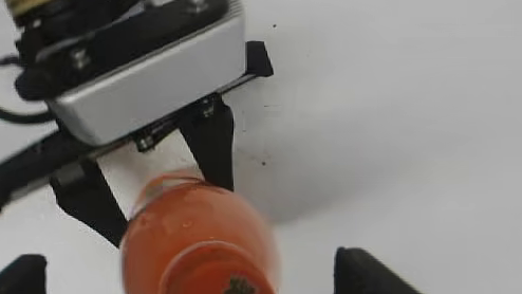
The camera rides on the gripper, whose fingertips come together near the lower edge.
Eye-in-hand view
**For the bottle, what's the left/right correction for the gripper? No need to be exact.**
right by 2mm

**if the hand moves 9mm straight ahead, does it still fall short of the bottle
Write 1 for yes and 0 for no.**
1

